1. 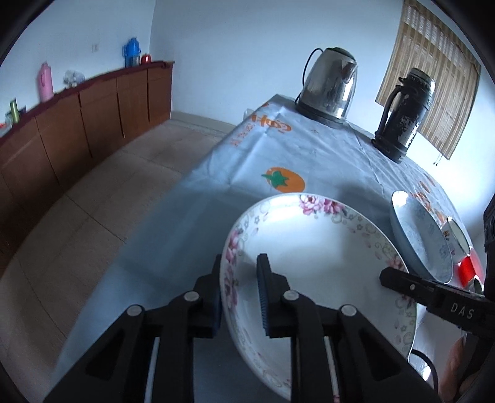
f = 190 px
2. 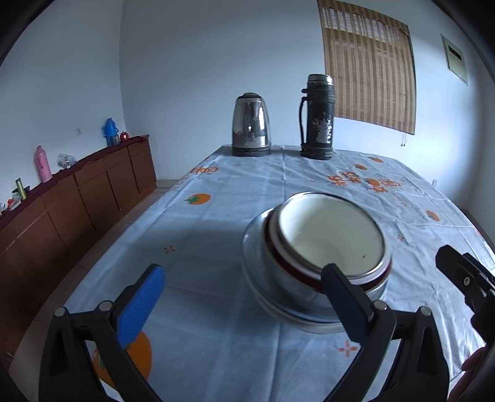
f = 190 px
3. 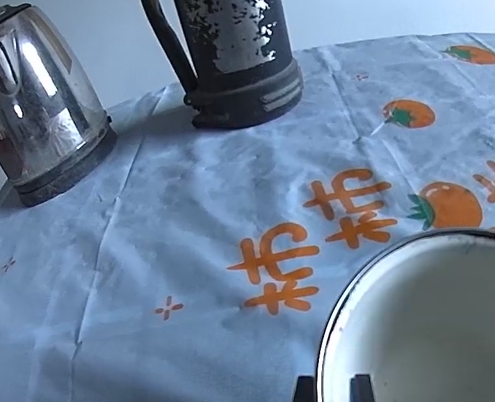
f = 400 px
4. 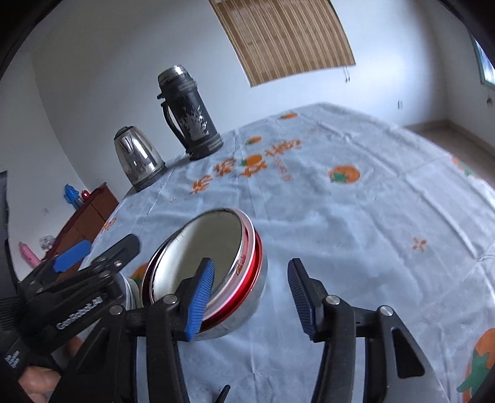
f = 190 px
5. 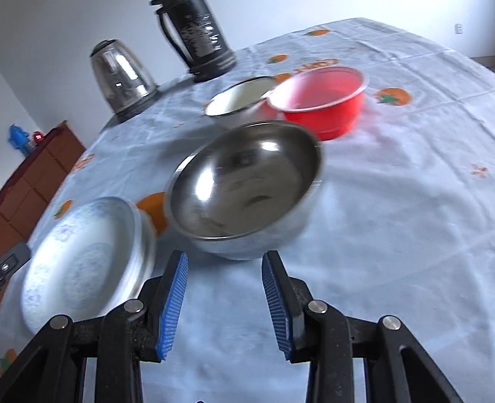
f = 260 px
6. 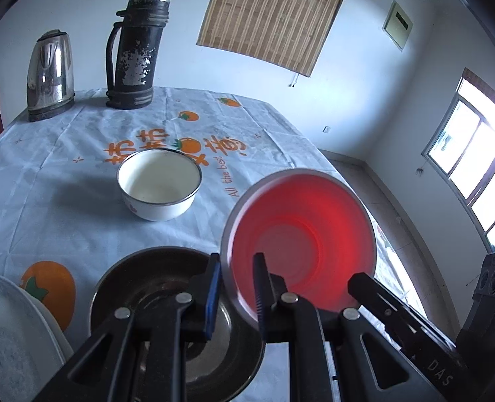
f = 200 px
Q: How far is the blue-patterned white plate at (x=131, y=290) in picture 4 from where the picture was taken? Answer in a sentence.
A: The camera's distance to the blue-patterned white plate at (x=131, y=290) in picture 4 comes out to 18.8 cm.
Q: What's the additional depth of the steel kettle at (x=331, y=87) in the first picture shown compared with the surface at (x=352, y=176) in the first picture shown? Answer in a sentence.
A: Taking the surface at (x=352, y=176) in the first picture shown as the reference, the steel kettle at (x=331, y=87) in the first picture shown is farther away by 10.7 cm.
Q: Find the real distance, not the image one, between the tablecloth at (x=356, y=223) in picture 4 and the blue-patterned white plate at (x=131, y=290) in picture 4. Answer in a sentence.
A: distance from the tablecloth at (x=356, y=223) in picture 4 to the blue-patterned white plate at (x=131, y=290) in picture 4 is roughly 28.2 cm
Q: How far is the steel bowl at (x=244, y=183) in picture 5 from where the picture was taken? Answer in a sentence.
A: The steel bowl at (x=244, y=183) in picture 5 has a depth from the camera of 22.7 cm.
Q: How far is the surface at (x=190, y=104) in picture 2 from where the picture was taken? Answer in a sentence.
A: The surface at (x=190, y=104) in picture 2 appears at a camera distance of 186.2 cm.
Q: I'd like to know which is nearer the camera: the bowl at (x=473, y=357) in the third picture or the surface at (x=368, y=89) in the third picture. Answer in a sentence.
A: The nearer to the camera, of the bowl at (x=473, y=357) in the third picture and the surface at (x=368, y=89) in the third picture, is the bowl at (x=473, y=357) in the third picture.
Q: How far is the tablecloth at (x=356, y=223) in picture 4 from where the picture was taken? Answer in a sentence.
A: Looking through the camera, the tablecloth at (x=356, y=223) in picture 4 is about 19.7 cm away.
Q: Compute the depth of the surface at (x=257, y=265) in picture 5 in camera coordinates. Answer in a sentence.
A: The distance between the lens and the surface at (x=257, y=265) in picture 5 is 19.9 cm.
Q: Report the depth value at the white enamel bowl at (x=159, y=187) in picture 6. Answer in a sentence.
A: From the look of it, the white enamel bowl at (x=159, y=187) in picture 6 is 26.8 cm from the camera.
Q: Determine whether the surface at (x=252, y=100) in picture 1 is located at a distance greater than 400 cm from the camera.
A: no
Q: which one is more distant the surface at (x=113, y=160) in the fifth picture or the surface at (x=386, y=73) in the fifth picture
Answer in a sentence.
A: Comparing the surface at (x=386, y=73) in the fifth picture and the surface at (x=113, y=160) in the fifth picture, the more distant object is the surface at (x=113, y=160) in the fifth picture.
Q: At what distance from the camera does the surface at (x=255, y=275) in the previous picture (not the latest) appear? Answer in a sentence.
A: In camera coordinates, the surface at (x=255, y=275) in the previous picture (not the latest) has a depth of 19.4 cm.
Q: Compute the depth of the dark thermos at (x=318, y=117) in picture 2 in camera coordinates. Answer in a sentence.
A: The picture puts the dark thermos at (x=318, y=117) in picture 2 at a depth of 58.3 cm.
